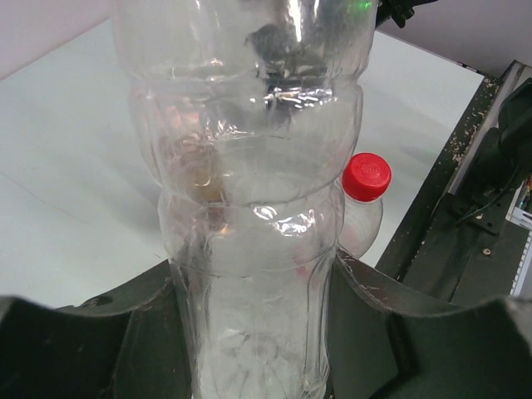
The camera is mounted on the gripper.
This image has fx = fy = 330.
I need the width of the red cap. Give it in cm.
3.0 cm

Looking at this photo, what's the depth of the red cap, in cm?
21.8 cm

